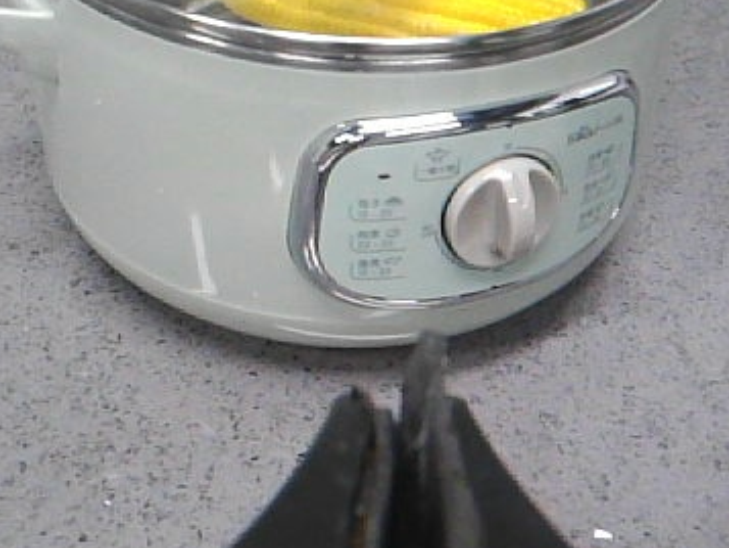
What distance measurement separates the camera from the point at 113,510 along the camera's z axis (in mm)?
324

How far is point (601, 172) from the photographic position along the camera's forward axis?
0.321m

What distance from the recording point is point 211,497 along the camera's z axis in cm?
32.8

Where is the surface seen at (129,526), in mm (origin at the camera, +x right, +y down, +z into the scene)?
(-73, 78, 320)

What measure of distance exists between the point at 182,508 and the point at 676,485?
0.533 ft

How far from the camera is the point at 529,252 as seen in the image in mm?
318

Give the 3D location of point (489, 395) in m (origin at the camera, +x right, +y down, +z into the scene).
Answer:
(0.045, 0.044, 0.360)

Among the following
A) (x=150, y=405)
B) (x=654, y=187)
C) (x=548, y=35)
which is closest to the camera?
(x=548, y=35)

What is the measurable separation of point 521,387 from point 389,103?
0.132 meters

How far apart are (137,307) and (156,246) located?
0.191 ft

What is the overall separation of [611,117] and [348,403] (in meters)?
0.214

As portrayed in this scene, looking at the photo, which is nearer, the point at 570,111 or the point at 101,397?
the point at 570,111

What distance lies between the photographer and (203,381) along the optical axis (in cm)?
36.3

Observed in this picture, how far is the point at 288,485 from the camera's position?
9.9 cm

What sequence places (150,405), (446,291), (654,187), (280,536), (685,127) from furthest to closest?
1. (685,127)
2. (654,187)
3. (150,405)
4. (446,291)
5. (280,536)

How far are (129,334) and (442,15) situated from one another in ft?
0.556

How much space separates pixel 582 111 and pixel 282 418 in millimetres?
146

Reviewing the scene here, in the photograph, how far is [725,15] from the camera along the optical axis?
0.570 meters

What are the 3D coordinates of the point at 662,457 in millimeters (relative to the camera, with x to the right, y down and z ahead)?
(102, 63, 343)

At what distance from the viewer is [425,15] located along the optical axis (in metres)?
0.385

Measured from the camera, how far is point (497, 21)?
38.0 cm

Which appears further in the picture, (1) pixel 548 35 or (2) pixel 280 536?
(1) pixel 548 35

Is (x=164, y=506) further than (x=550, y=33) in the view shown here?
Yes
